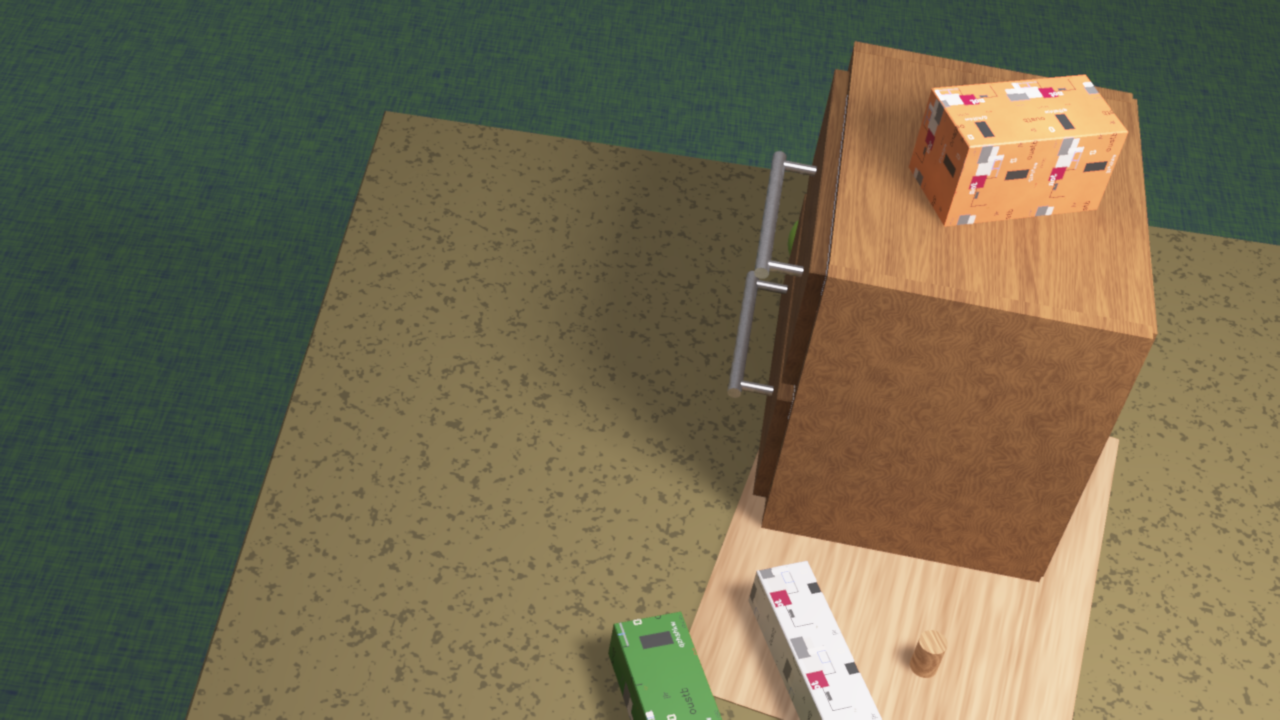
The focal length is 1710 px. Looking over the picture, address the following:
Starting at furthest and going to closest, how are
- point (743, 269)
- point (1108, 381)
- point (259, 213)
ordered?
point (259, 213), point (743, 269), point (1108, 381)

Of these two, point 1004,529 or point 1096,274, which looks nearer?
point 1096,274

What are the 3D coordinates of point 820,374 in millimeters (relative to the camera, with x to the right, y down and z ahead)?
(130, 10, 1232)

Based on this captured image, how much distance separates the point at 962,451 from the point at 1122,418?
0.30m

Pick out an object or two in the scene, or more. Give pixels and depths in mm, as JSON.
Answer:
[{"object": "cylinder", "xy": [928, 654], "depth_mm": 1257}]

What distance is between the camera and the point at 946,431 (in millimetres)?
1252

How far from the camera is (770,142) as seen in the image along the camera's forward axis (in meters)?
2.99

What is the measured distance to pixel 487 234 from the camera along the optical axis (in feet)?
5.15

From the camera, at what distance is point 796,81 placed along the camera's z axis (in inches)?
122.95

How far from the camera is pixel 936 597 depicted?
4.371ft

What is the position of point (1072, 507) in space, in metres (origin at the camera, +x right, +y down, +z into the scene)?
(0.327, 0.111, 1.288)

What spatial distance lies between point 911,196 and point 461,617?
0.45m

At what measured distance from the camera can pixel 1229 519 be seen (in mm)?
1428

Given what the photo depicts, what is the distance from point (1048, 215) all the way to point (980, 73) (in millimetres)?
170

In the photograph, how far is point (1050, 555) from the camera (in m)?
1.33

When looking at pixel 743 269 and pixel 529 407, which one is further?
pixel 743 269

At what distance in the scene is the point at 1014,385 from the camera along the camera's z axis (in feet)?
3.97

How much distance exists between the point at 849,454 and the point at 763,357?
231 mm
